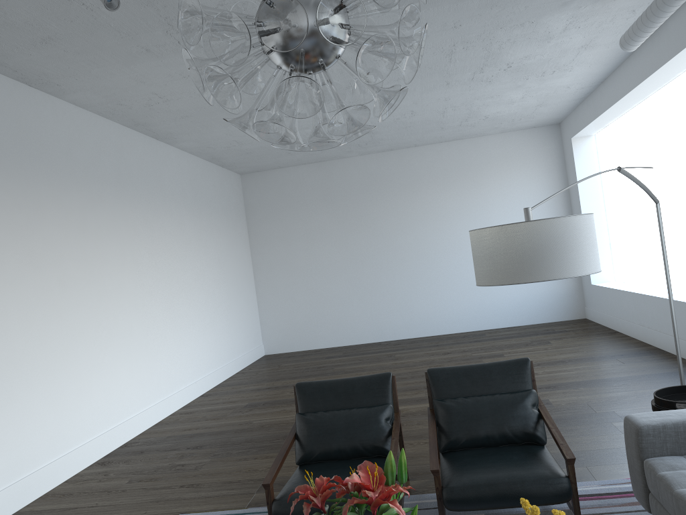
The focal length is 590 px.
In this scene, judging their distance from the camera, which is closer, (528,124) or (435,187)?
(528,124)

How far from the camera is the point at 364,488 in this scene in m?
1.36

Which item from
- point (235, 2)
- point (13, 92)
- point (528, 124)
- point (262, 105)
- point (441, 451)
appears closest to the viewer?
point (441, 451)

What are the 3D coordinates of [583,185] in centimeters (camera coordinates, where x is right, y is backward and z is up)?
(372, -919, 111)

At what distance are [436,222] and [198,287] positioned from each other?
166 inches

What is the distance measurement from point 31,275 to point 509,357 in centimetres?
535

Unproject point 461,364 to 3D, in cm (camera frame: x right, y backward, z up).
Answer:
(145, -728, -131)

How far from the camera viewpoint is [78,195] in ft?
17.8

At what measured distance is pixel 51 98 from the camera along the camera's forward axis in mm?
5229

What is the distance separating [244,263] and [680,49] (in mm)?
7003

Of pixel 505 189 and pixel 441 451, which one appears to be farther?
pixel 505 189

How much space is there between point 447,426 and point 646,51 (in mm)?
4671

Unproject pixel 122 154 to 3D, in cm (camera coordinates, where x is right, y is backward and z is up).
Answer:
(-237, -637, 110)

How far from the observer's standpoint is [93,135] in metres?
5.84

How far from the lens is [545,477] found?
109 inches

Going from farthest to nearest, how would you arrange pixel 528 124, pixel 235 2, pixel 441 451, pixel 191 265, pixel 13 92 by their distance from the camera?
pixel 528 124, pixel 191 265, pixel 13 92, pixel 235 2, pixel 441 451

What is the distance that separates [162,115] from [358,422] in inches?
167

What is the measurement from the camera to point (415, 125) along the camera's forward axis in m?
8.41

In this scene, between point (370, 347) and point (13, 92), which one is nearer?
point (13, 92)

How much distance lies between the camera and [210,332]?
8.15 m

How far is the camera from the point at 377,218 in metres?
10.2

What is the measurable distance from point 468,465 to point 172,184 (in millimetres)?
5706

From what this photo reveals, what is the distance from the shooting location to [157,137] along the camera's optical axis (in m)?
7.20
